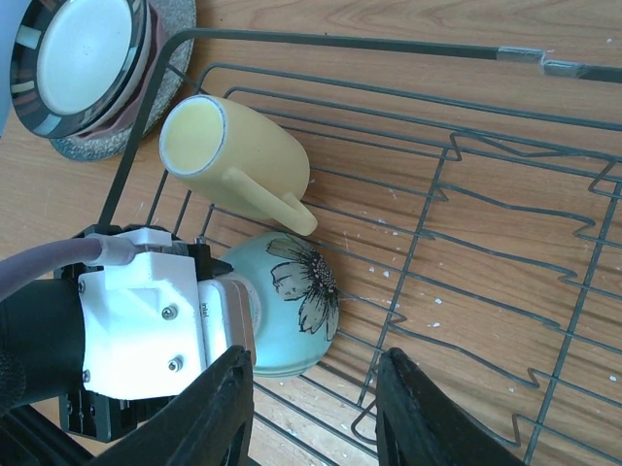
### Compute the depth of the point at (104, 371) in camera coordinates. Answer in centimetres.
16.2 centimetres

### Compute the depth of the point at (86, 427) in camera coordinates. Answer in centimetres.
18.1 centimetres

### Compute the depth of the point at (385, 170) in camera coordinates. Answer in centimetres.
32.4 centimetres

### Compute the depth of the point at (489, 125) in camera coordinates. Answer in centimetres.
29.4 centimetres

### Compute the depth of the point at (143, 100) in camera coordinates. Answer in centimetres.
29.2 centimetres

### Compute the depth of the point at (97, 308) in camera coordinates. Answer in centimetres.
16.6 centimetres

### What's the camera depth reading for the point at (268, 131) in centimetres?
26.2 centimetres

